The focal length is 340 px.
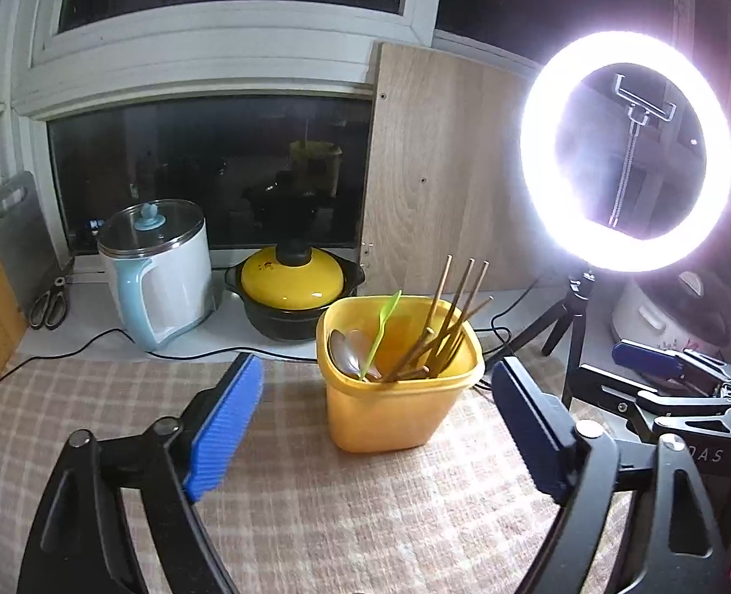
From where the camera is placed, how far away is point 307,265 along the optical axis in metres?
0.436

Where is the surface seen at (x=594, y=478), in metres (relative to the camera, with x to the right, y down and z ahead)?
(0.049, 0.041, 0.052)

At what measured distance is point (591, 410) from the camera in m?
0.395

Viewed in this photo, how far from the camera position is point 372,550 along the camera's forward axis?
0.248 meters

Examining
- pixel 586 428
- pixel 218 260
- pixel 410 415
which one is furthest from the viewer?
pixel 218 260

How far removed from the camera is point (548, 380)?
0.445 meters

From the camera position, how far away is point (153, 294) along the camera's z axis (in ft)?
1.178

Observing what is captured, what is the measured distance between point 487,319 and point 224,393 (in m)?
0.534

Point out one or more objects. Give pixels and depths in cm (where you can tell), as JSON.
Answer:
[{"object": "yellow-lidded black pot", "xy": [294, 293], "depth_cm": 41.1}, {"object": "yellow tub", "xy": [399, 410], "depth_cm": 27.4}, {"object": "ring light", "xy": [628, 149]}, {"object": "green plastic spoon", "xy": [380, 328], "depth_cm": 32.7}]

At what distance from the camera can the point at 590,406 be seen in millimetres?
401

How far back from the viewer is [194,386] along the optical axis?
367 mm

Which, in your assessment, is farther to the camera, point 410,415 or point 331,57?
point 331,57

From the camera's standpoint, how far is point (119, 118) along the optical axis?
1.256ft

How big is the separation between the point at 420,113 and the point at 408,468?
463 millimetres

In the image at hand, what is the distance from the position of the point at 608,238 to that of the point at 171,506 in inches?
15.42

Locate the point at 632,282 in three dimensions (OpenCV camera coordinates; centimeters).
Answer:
(49.0, -1.6, 47.3)

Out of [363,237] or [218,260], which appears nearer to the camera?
[363,237]

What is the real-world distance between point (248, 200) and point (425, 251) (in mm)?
319
